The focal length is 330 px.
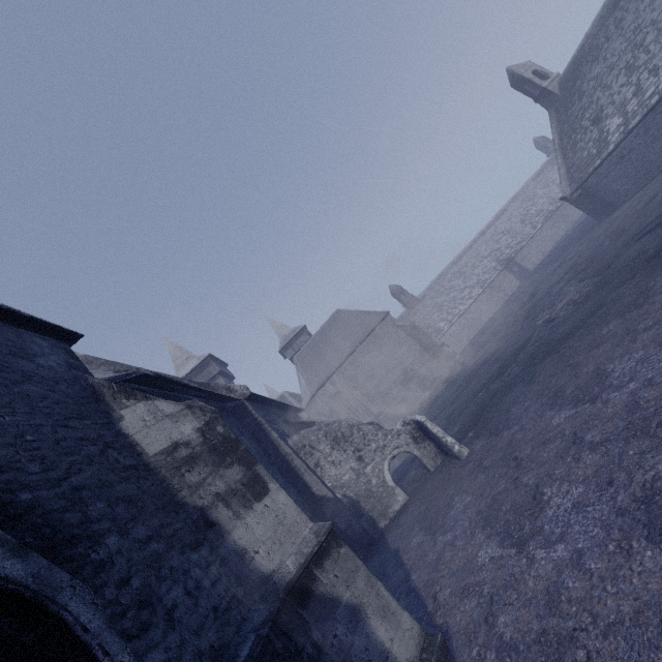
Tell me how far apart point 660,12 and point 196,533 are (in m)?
29.0

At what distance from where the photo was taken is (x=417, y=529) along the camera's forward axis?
9.12 metres

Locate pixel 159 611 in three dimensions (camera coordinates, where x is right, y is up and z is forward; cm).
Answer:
(-147, -241, 284)

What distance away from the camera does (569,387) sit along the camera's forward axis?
7.91 m

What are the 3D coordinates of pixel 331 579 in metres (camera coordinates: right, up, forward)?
(0.01, -3.37, 4.48)

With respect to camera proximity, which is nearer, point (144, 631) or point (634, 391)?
point (144, 631)

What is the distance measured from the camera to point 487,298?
41.0m

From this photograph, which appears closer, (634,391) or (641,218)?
(634,391)

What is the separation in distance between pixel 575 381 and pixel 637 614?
19.1ft

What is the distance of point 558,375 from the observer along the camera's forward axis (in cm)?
902

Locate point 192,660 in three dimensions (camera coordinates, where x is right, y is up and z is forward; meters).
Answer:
(-1.14, -2.71, 2.72)

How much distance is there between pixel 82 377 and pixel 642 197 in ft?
84.5

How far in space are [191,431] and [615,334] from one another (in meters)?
9.57

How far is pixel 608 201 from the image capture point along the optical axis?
22422mm

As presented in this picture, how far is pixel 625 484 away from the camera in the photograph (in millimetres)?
4355

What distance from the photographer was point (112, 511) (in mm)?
3338

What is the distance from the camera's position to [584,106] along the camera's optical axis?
72.8 feet

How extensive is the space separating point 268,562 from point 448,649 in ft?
8.93

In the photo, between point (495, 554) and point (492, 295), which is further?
point (492, 295)

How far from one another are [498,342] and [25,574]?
2326cm

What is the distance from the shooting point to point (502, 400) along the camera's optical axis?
1148cm

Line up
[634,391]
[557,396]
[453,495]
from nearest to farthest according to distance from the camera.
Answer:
[634,391]
[557,396]
[453,495]

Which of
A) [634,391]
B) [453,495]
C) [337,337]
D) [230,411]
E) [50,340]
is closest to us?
[50,340]
